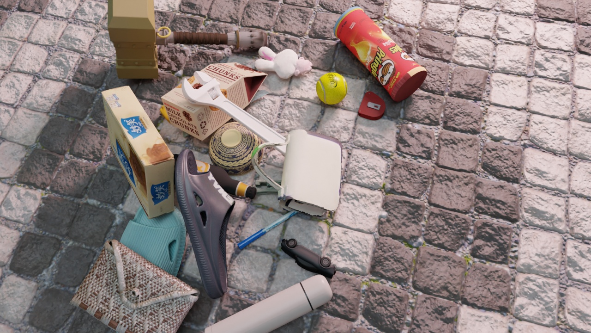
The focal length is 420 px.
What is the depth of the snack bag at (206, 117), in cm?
87.9
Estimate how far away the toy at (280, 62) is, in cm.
93.8
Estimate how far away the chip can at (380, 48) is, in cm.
90.5
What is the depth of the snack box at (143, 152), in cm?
79.2
